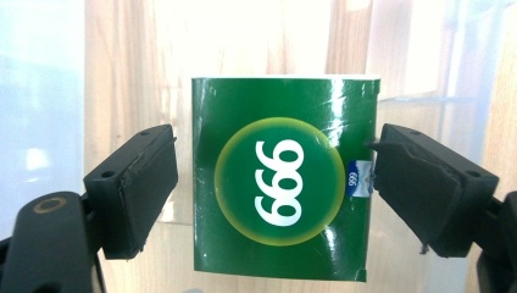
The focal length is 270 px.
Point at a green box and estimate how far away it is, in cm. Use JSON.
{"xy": [284, 127], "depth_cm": 10.8}
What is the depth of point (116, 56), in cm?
18.9
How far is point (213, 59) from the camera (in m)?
0.185
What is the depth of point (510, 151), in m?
0.178
